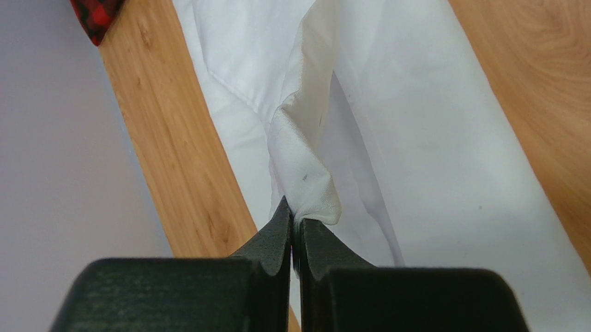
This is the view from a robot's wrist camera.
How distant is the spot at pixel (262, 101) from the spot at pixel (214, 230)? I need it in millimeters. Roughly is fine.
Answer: 208 millimetres.
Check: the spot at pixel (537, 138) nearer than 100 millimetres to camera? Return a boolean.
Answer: False
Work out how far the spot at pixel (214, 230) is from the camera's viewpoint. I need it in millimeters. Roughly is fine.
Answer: 412 millimetres.
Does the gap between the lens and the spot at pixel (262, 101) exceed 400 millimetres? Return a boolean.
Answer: False
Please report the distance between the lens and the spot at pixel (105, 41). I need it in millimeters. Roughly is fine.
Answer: 518 millimetres.
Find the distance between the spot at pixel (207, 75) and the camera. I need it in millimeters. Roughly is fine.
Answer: 352 millimetres.
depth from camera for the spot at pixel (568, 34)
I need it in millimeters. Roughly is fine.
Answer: 170 millimetres.
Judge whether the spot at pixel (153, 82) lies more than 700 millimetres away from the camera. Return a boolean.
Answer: False
